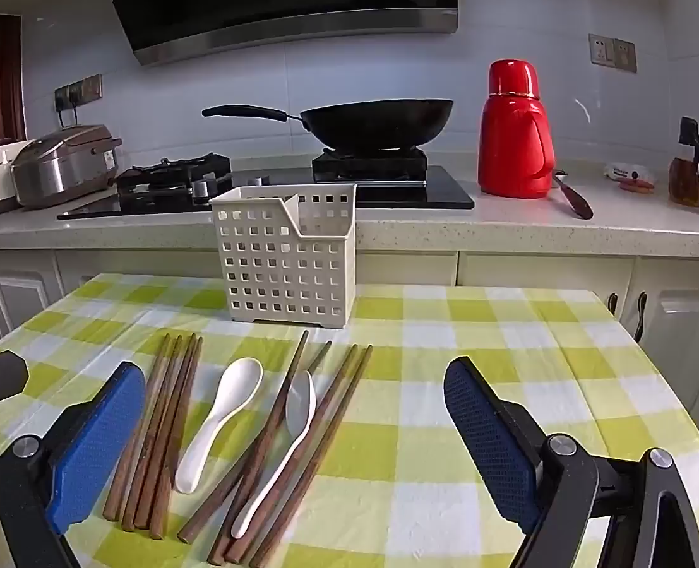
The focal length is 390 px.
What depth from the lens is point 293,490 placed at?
0.232m

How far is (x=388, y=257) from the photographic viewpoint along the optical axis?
20.71 inches

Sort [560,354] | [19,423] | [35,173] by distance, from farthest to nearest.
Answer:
1. [35,173]
2. [560,354]
3. [19,423]

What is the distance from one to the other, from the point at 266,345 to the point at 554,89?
3.341ft

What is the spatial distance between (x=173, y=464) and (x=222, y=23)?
1.011 m

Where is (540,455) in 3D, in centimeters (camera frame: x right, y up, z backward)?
(4.4, -3.9, -7.5)

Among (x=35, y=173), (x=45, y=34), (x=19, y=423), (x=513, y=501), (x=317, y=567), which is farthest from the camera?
(x=45, y=34)

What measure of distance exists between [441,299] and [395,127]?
0.312 meters

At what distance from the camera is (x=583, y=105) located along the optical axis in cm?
88.3

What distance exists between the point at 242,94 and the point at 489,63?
0.706 meters

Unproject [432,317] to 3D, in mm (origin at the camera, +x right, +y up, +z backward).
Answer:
(99, -40, -452)

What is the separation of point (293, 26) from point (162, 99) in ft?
1.643

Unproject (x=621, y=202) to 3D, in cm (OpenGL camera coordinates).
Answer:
(52.1, 14.0, -59.4)

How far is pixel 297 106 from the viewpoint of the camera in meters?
0.998

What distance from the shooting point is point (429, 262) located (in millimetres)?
523

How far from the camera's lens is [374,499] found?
228 millimetres

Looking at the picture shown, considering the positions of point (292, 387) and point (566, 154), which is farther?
point (566, 154)

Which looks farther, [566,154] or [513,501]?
[566,154]

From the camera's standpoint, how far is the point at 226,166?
885 mm

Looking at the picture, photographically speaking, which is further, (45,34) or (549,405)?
(45,34)

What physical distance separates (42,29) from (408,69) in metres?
1.423

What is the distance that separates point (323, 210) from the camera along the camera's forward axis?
457 mm

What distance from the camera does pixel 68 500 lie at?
2.28 inches
